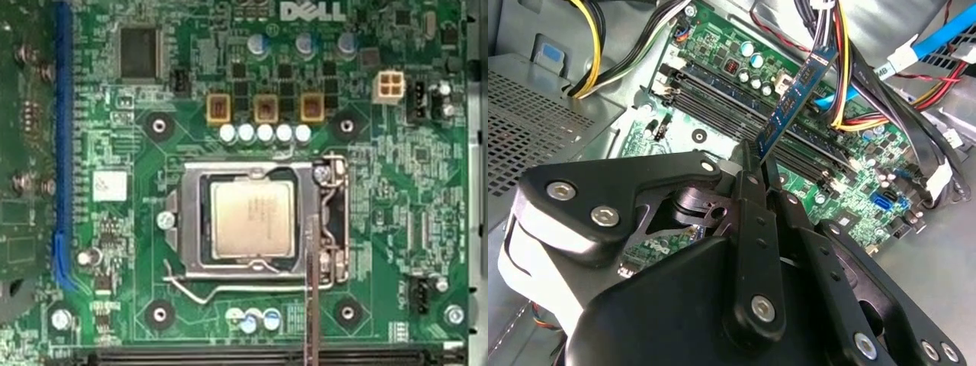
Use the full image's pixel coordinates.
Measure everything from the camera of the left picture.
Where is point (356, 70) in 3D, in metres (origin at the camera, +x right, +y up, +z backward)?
(0.045, 0.045, -0.240)

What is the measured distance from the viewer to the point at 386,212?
0.772ft

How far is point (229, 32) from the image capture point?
0.242 metres

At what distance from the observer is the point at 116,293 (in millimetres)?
234

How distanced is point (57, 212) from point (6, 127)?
4.9cm

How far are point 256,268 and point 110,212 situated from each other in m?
0.062

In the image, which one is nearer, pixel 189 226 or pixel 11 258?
pixel 11 258

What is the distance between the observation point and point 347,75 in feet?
0.786

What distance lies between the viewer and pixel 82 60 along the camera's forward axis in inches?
9.55

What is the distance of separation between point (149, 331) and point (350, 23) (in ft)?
0.484

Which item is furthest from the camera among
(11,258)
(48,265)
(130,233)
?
(130,233)

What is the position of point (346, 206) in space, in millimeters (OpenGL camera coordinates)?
(40, -9, -232)

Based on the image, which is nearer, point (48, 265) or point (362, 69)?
point (48, 265)

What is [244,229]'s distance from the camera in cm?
23.0

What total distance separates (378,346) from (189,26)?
0.149 meters

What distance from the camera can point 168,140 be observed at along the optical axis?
0.239m

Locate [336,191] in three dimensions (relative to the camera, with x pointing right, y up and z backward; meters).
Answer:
(0.037, -0.003, -0.234)

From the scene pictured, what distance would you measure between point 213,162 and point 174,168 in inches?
0.64

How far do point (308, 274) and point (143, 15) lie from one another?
122 mm

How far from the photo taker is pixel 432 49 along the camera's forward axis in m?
0.240

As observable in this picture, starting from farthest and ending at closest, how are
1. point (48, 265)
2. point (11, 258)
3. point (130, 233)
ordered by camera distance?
point (130, 233) → point (48, 265) → point (11, 258)

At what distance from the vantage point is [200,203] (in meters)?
0.232
